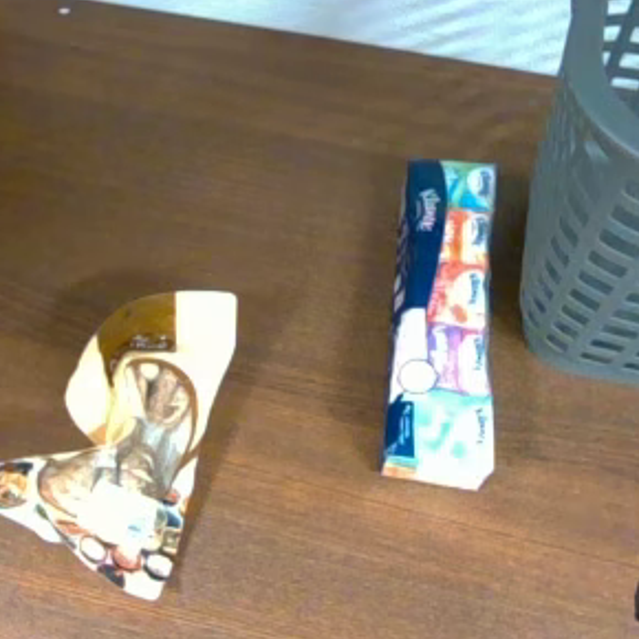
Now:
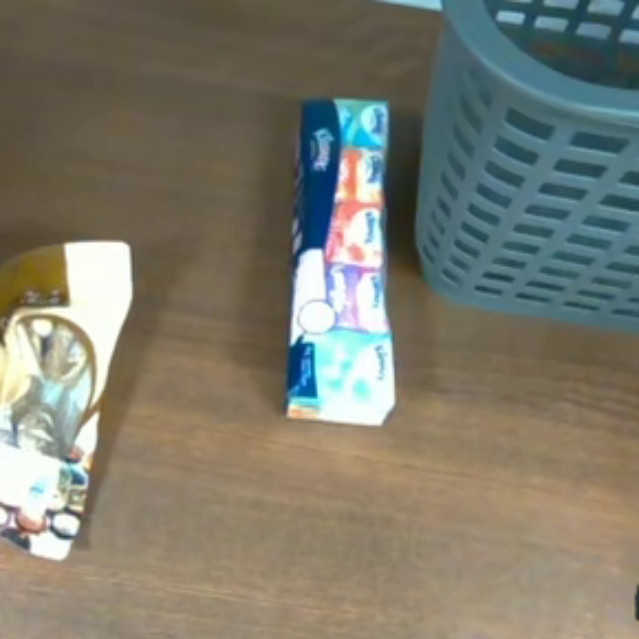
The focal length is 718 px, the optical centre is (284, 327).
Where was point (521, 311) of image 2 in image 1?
[630, 381]
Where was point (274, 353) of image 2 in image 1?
[371, 409]
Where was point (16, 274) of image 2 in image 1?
[128, 318]
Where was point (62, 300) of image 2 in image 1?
[169, 346]
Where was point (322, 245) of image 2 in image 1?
[425, 305]
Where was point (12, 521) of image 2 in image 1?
[108, 557]
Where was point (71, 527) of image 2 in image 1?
[164, 569]
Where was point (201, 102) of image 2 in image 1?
[309, 159]
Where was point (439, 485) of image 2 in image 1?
[536, 557]
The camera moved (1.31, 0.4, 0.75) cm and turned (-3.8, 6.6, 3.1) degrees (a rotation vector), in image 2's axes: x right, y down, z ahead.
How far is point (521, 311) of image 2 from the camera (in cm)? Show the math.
Same point in image 1: (630, 381)
Lens distortion: small
With the camera's turn undone = (630, 381) rotated by (3.8, -6.6, -3.1) degrees = (534, 316)
Disparity in x = 534 − 521 = 13 px
Pixels from centre = 534 − 284 = 250 px
Depth = (focal length × move right − pixels from centre × move ahead) / disparity = (718 × 1.31 − 250 × 0.75) / 13 = (940.58 − 187.5) / 13 = 753.08 / 13 = 57.9 cm
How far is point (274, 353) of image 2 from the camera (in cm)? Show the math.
Same point in image 1: (371, 409)
Lens distortion: small
With the camera's turn undone = (371, 409) rotated by (3.8, -6.6, -3.1) degrees = (291, 358)
Disparity in x = 291 − 274 = 17 px
Pixels from centre = 291 − 284 = 7 px
Depth = (focal length × move right − pixels from centre × move ahead) / disparity = (718 × 1.31 − 7 × 0.75) / 17 = (940.58 − 5.25) / 17 = 935.33 / 17 = 55.0 cm
